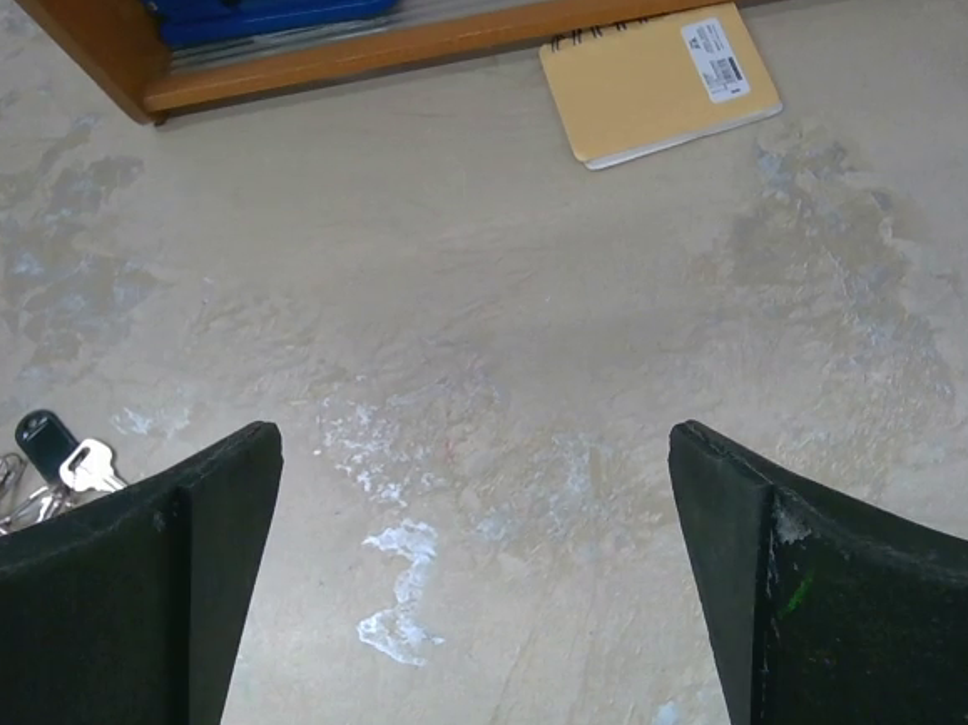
To blur out the tan notepad for privacy, which half of the image can stay sharp, right or left?
=> left
If a flashlight at the black-headed key at (44,438) were aimed straight at the tan notepad, which way across the photo would its beam point, left or right?
=> right
Is the black-headed key at (44,438) closer to the image's right edge than to its left edge?
=> no
